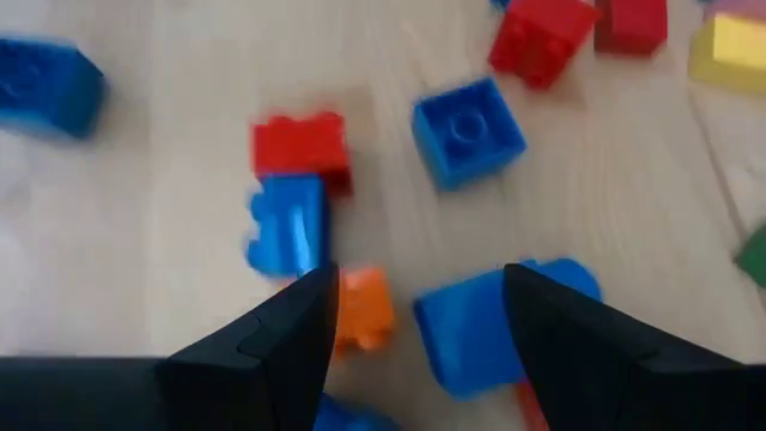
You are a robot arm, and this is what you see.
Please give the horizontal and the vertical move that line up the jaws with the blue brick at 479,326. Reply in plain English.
Lining up the fingers on the blue brick at 479,326 means moving them 1.8 centimeters to the right and 1.4 centimeters down.
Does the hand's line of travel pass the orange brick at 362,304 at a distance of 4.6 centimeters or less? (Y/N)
Y
